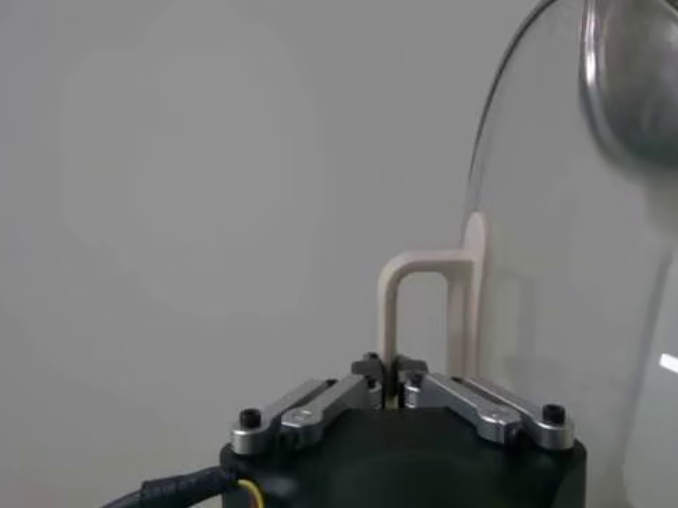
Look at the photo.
- How far off is the arched handle near (430, 311) from whoever took this picture? Measure in millimeters.
- Its depth is about 575 mm.
- How far off is point (39, 251) from whoever took this picture? Measure in millimeters.
- Its depth is about 623 mm.
- How far off is point (114, 375) from whoever took this picture? Measure in millimeters.
- Its depth is about 644 mm.
- How far off is point (194, 327) from whoever took this picture? Measure in millimeters.
- Its depth is about 616 mm.
- How far off is point (222, 283) from whoever took this picture? Measure in millimeters.
- Its depth is about 599 mm.
- How far off is point (148, 174) from whoever took this picture? Measure in millimeters.
- Its depth is about 585 mm.
- Can you tell how far point (38, 46) is from the camera? Measure in millimeters.
- It's roughly 569 mm from the lens.
